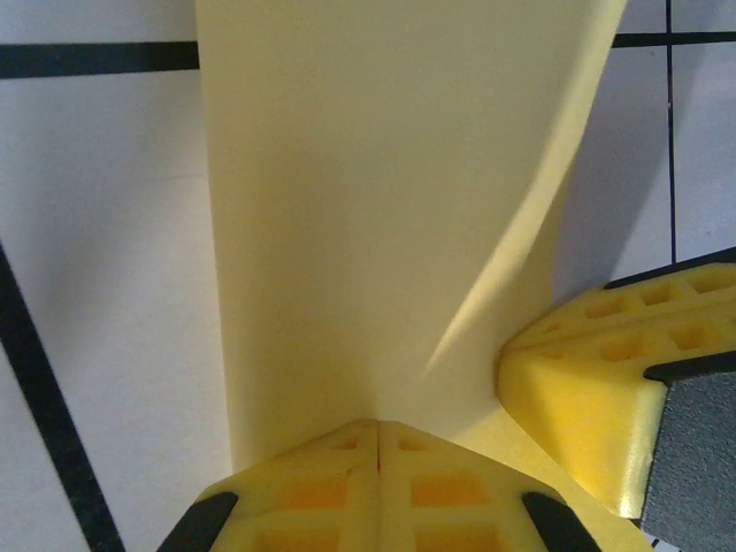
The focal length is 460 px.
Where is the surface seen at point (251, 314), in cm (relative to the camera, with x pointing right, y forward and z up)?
(-1.9, 7.6, -0.6)

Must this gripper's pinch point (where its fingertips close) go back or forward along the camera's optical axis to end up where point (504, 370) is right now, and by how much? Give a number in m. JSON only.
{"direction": "forward", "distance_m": 0.020}

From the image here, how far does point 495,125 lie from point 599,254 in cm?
6.5

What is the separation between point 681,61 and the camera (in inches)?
6.47

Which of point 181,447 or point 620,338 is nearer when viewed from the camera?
point 181,447

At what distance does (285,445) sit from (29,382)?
42 mm

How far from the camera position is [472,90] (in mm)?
98

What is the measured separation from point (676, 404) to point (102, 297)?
0.10 m

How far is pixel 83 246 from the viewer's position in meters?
0.06

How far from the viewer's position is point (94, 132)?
6.1 centimetres

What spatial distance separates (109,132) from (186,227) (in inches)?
0.64

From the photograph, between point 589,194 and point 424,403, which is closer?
point 424,403

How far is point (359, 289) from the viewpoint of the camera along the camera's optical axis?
0.09m

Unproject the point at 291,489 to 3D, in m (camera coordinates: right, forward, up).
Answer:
(-0.011, 0.070, -0.033)

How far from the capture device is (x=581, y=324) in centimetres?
11.2

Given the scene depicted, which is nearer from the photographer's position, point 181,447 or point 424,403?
point 181,447

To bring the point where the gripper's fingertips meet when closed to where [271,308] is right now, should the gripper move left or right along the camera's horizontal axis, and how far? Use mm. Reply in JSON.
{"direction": "left", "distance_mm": 17}

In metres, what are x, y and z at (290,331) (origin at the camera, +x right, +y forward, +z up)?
(-0.013, 0.080, -0.009)

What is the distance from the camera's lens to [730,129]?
201mm

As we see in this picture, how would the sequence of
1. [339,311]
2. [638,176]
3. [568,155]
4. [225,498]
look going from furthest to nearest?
[638,176] > [568,155] > [339,311] > [225,498]

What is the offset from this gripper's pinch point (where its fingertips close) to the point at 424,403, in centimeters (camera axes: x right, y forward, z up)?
(1.2, 0.9, 0.6)

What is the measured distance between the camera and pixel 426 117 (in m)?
0.09

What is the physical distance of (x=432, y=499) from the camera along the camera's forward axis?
0.07 meters

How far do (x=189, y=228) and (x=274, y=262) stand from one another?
0.048 feet

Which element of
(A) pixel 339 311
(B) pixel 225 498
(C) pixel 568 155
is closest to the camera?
(B) pixel 225 498

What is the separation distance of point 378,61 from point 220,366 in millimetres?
61

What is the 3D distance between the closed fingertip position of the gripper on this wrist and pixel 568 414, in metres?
0.04
